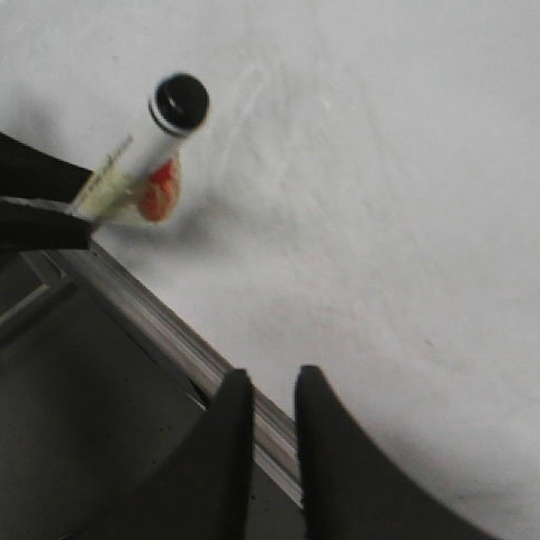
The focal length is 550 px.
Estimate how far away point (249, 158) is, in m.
0.24
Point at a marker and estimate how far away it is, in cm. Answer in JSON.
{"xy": [179, 104], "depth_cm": 14.8}
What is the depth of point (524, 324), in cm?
19.0
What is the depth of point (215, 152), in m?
0.25
